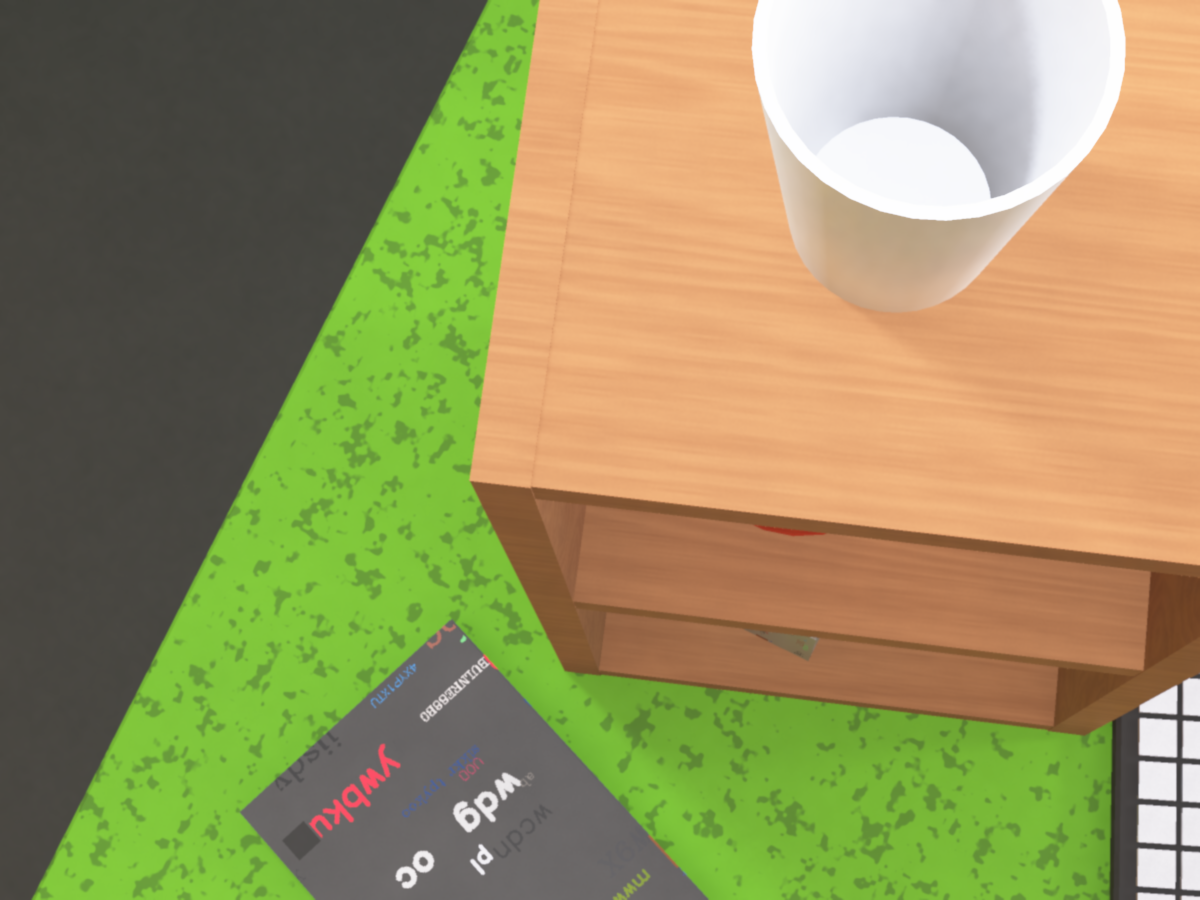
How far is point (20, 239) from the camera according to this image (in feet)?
5.619

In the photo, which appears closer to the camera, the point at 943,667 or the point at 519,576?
the point at 519,576

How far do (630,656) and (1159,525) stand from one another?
42.4 centimetres

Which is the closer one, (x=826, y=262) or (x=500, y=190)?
(x=826, y=262)

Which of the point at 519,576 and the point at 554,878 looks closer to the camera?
the point at 519,576

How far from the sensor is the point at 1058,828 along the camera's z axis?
949mm

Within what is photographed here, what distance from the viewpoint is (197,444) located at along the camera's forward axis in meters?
1.667

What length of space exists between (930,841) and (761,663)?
0.109m

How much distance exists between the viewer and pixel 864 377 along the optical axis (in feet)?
1.893

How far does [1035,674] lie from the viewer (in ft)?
3.113

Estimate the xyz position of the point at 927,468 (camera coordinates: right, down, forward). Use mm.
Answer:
(88, 5, 571)

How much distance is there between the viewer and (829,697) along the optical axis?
0.951 metres

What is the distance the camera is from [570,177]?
59.4 centimetres

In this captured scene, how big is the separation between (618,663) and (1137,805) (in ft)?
0.779

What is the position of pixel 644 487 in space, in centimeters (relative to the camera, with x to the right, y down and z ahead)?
(1.2, 1.0, 57.3)

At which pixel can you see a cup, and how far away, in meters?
[927, 130], 0.588 meters

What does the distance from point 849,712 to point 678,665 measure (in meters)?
0.082

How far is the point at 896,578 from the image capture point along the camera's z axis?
76.3 centimetres
